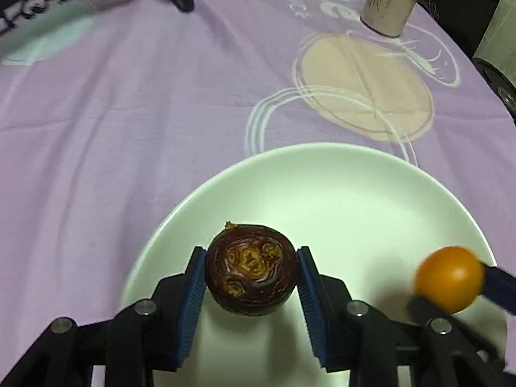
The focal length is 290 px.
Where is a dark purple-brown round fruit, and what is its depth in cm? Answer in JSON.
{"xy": [252, 267], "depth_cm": 10.8}
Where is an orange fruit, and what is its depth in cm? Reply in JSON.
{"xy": [448, 279], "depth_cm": 10.7}
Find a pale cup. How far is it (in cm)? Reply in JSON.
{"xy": [389, 3], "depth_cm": 28.7}
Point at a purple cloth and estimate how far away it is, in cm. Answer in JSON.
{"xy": [110, 117], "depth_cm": 21.3}
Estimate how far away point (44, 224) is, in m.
0.163
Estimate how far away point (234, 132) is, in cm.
22.0
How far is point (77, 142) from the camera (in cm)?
19.7
